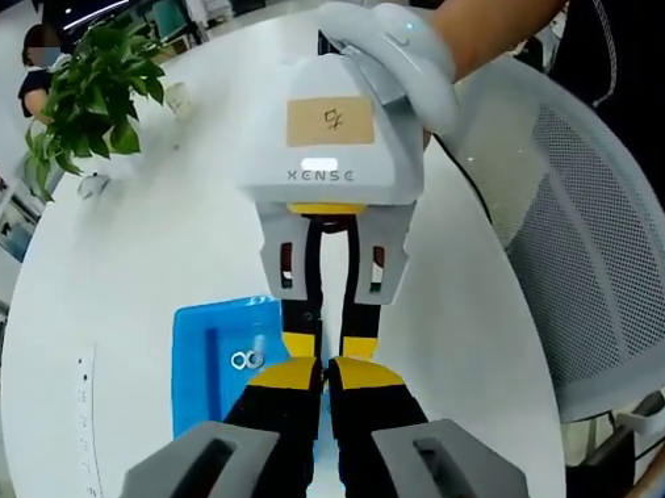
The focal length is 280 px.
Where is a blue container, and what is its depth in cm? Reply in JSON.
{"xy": [210, 333], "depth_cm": 27.3}
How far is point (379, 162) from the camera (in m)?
0.077
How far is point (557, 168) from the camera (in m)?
0.237
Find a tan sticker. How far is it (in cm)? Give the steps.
Position in the image: (316, 120)
Opposite edges: (288, 122), (373, 119)
Size in the image = sqrt((373 - 288)^2 + (122 - 119)^2) = 85 px
True size: about 2.5 cm
Depth = focal length * true size / size in the image = 280 * 2.5 / 85 = 8.2 cm
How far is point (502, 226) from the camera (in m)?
0.367
